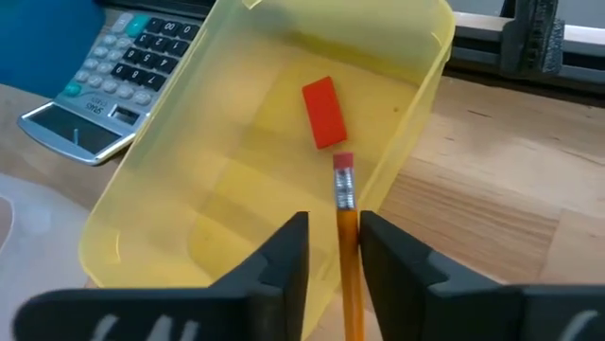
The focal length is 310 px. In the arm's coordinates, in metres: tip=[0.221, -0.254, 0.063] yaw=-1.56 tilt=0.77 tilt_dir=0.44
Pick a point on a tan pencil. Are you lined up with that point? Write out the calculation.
Tan pencil: at (347, 238)
Going straight down, the gripper lands at: (338, 222)
Error right in the image ≈ 0.004 m
Error up in the image ≈ -0.006 m
Image right, in the arm's axes = (cos(yaw), sin(yaw)) = (cos(-1.56), sin(-1.56)) = (0.011, -1.000)
Image up, in the arm's axes = (-sin(yaw), cos(yaw)) = (1.000, 0.011)
Move = error right × image right + error up × image up = 0.004 × (0.011, -1.000) + (-0.006) × (1.000, 0.011) = (-0.006, -0.004) m
Target = tip + move = (0.221, -0.254) + (-0.006, -0.004) = (0.215, -0.258) m
Length of the move = √((-0.006)² + (-0.004)²) = 0.007 m
Lined up (within 0.02 m)? 0.007 < 0.02, so yes
